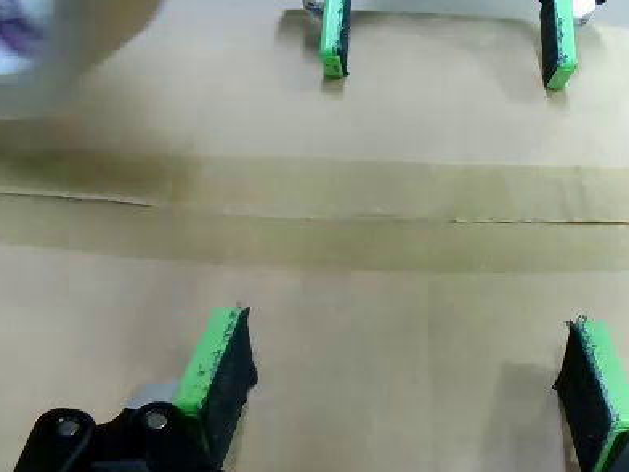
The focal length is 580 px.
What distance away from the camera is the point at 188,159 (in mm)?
201

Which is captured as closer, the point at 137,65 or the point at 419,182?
the point at 419,182

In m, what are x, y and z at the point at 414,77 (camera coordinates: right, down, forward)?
(0.041, -0.064, 0.229)

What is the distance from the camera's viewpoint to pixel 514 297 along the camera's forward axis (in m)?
0.163

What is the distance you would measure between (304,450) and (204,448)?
0.040 meters

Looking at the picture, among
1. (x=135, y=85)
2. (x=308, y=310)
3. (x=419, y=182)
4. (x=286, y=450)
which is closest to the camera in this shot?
(x=286, y=450)

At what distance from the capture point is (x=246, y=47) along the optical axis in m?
0.248

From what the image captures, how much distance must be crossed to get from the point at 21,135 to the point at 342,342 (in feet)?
0.539

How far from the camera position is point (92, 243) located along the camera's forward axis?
180 millimetres

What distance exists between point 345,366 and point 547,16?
0.537ft

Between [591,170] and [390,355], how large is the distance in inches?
4.11

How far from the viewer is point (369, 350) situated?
154 mm

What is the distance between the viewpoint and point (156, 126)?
0.219 meters

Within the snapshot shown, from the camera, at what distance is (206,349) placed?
0.126 meters

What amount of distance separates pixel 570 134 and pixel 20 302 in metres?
0.203

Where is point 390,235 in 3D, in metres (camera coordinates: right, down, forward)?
(0.024, 0.000, 0.182)

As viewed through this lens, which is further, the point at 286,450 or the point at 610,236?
the point at 610,236

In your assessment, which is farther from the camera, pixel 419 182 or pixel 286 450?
pixel 419 182

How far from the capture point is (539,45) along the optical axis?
24.0cm

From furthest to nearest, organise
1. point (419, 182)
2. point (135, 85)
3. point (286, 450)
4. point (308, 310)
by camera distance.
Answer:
point (135, 85), point (419, 182), point (308, 310), point (286, 450)

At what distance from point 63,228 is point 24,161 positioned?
48 mm

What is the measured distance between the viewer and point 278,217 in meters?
0.184

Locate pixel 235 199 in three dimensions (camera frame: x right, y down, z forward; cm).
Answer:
(-2.6, -1.1, 18.7)
